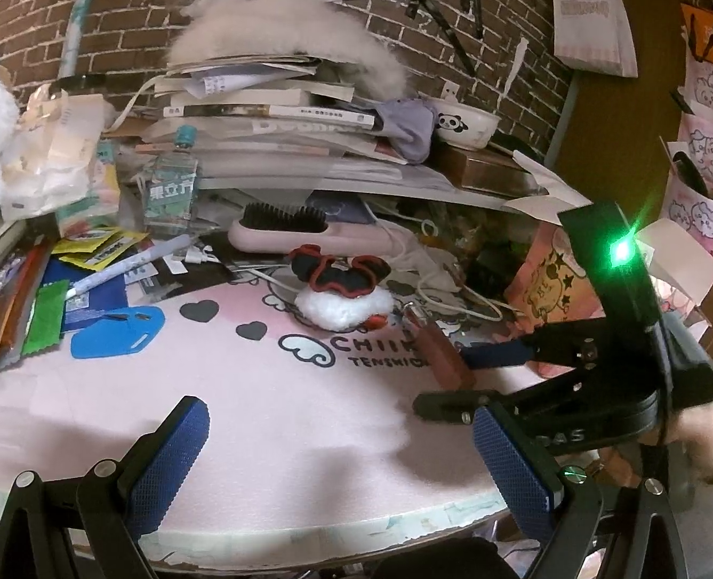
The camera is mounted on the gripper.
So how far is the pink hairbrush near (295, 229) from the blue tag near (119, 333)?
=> 18.0 cm
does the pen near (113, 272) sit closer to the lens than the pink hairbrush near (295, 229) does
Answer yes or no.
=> yes
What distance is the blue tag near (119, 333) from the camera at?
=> 17.1 cm
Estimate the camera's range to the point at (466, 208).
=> 46.7 cm
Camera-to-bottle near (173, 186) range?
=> 26.2 cm
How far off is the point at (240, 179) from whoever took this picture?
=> 30.2 cm
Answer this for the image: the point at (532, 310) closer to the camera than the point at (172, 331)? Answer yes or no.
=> no
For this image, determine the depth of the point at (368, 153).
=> 34.4 cm
